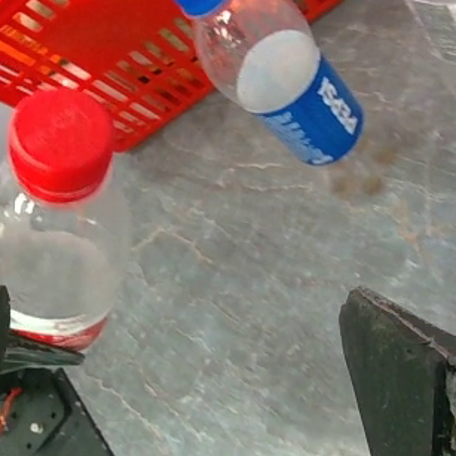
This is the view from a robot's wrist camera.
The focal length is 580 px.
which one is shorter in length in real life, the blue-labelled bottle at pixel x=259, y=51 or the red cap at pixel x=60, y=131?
The red cap.
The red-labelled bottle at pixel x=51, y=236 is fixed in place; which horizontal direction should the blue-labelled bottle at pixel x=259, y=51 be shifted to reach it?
Left.
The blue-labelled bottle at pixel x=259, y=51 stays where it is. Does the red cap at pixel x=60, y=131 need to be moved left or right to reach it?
Right.
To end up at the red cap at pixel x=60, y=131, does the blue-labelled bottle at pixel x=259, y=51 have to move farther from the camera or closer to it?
Closer.
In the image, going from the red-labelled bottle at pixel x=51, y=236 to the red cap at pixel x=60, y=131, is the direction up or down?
Up.
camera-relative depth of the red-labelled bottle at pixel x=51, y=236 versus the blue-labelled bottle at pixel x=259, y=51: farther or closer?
Closer.
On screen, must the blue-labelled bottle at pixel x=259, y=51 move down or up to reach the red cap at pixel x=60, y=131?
Down.
